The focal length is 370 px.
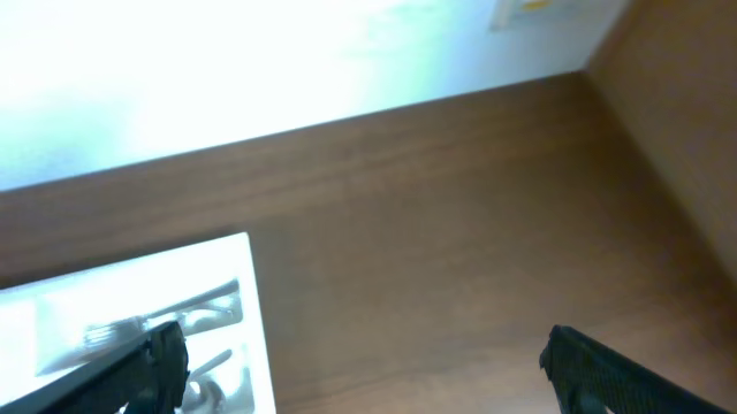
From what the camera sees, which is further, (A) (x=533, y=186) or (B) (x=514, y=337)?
(A) (x=533, y=186)

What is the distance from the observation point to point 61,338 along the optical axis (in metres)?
0.465

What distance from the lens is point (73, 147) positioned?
0.554m

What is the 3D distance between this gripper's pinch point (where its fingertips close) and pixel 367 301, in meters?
0.420

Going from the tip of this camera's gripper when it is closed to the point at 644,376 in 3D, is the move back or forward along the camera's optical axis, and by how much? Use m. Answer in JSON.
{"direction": "back", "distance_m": 0.029}

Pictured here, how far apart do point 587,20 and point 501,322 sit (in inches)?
19.85

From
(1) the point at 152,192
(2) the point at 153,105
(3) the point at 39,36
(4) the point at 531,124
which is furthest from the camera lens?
(4) the point at 531,124

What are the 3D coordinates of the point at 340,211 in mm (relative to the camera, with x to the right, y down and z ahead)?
(-38, 8, 566)

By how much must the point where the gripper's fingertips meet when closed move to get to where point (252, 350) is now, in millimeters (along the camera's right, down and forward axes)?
(-131, 134, 340)

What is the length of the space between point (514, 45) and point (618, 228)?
0.331 meters

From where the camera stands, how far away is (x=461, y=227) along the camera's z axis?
555 mm

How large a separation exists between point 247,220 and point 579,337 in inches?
20.77

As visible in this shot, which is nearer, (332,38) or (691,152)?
(332,38)

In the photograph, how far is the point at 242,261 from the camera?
485 millimetres

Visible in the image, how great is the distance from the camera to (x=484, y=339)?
0.483m

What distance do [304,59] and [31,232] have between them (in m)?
0.482

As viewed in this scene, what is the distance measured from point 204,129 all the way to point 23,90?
21.5 cm

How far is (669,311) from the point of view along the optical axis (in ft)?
1.638

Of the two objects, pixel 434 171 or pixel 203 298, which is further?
pixel 434 171

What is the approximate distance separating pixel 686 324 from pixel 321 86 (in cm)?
60.8

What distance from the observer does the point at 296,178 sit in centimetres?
59.3

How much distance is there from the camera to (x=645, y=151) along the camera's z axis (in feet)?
2.021

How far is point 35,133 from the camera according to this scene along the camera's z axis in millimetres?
514

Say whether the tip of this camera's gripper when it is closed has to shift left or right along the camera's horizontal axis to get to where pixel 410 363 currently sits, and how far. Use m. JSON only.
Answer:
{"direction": "right", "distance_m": 0.057}

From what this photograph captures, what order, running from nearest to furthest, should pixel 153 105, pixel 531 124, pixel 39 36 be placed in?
pixel 39 36
pixel 153 105
pixel 531 124

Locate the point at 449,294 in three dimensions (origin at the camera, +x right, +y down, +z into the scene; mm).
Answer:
(115, 122, 509)

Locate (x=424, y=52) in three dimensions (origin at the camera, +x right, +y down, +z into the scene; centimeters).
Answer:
(9.1, -23.6, 57.3)
